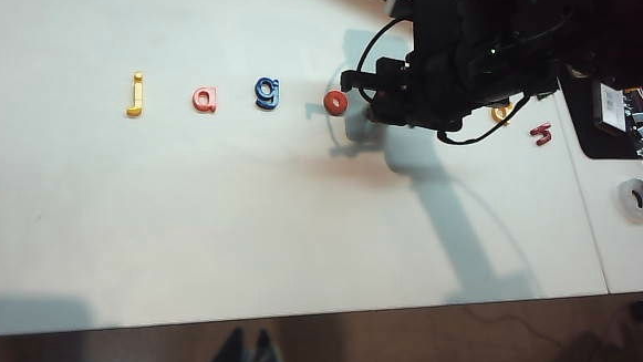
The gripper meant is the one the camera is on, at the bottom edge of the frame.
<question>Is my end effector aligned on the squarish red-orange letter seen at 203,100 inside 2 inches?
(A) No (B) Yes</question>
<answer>(A)</answer>
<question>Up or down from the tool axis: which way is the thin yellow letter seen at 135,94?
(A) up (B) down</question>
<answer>(B)</answer>
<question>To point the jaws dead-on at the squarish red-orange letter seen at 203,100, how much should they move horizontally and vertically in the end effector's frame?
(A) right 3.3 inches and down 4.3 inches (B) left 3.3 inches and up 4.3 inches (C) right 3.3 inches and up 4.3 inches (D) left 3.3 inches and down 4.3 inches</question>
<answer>(D)</answer>
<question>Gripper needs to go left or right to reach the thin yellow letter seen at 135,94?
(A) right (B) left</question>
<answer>(B)</answer>
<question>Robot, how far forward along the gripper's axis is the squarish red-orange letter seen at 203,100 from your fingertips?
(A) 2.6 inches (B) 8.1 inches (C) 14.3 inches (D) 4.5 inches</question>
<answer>(C)</answer>
